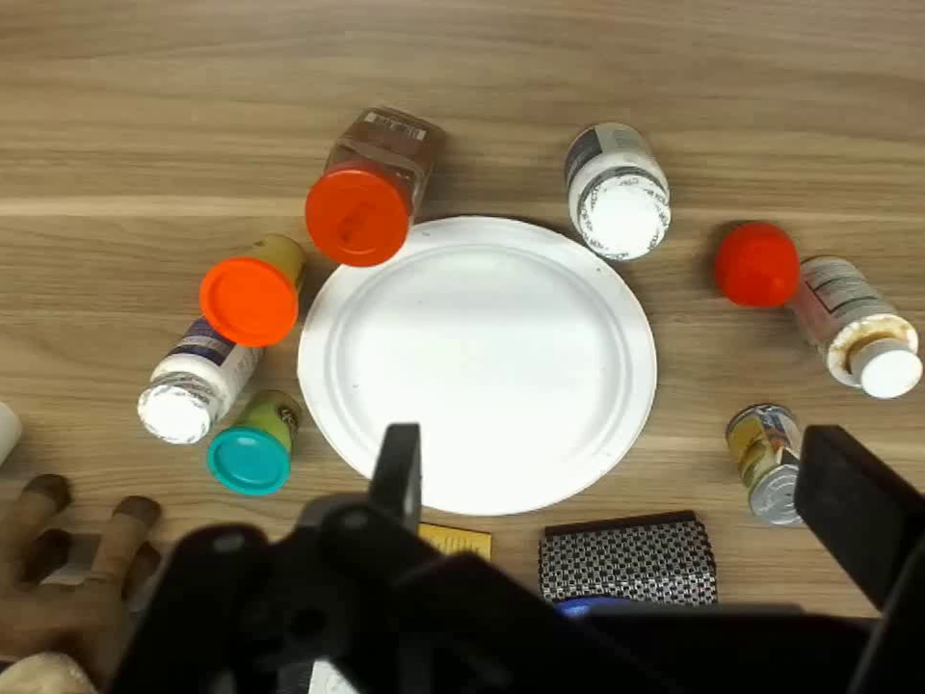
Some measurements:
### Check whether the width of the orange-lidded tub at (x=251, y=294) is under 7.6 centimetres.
Yes.

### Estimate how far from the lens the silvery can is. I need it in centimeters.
41.6

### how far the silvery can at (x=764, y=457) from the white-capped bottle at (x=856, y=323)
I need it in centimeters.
10.9

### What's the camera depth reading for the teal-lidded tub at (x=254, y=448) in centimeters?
43.3

